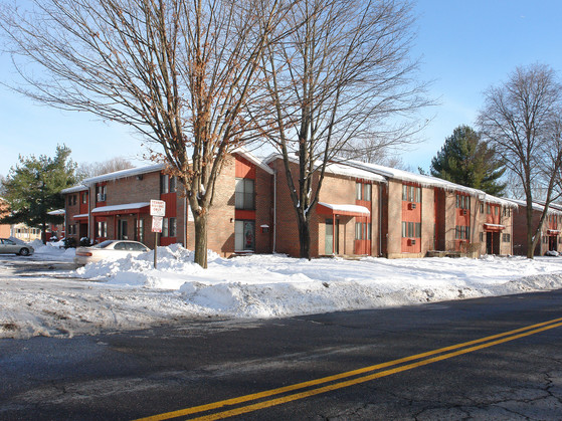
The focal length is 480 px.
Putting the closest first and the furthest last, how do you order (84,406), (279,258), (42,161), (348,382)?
(84,406) → (348,382) → (279,258) → (42,161)

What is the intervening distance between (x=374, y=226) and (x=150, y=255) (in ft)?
64.9

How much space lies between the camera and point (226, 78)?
15466 mm

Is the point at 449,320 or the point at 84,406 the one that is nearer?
the point at 84,406

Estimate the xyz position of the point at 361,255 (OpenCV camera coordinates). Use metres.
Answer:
(5.58, 3.14, 33.47)

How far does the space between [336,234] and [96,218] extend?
1995 cm

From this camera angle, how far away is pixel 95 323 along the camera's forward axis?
358 inches

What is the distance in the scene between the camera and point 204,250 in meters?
17.5

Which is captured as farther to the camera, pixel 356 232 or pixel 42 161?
pixel 42 161

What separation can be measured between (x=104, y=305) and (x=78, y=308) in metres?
0.61

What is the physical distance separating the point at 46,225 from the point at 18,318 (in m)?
45.4

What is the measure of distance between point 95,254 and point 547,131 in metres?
35.8

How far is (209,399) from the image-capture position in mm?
4899

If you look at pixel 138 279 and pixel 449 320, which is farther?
pixel 138 279

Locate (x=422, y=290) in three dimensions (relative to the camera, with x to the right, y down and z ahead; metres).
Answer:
(4.56, 2.59, 15.50)

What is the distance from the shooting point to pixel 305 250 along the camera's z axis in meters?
24.5

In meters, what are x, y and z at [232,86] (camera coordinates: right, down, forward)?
(-1.57, -4.03, 15.75)

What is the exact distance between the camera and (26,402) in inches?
186

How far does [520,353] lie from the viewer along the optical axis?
294 inches

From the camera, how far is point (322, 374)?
19.6 feet

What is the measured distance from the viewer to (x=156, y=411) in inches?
178

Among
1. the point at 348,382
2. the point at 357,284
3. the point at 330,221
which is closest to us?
the point at 348,382

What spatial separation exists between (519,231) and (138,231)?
47.7m
